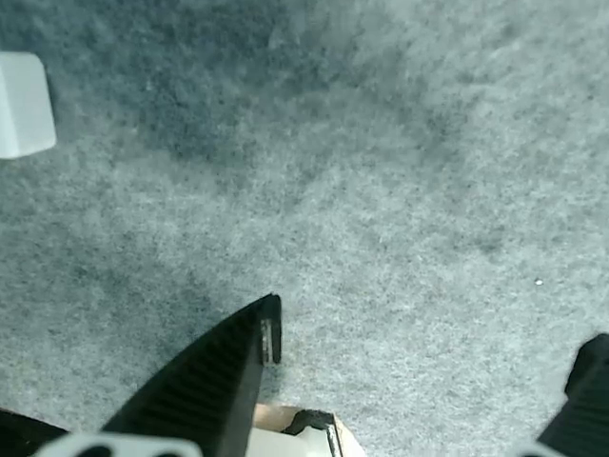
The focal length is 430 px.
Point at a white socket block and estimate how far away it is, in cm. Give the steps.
Position in the image: (26, 111)
Edges: (28, 53), (28, 154)
Size in pixels = 154 - 53 = 101 px
Physical size ≈ 3.1 cm
Distance = focal length × physical size / size in pixels = 430 × 3.1 / 101 = 13.2 cm
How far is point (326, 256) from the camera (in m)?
0.164
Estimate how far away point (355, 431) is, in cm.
19.9
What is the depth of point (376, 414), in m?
0.195
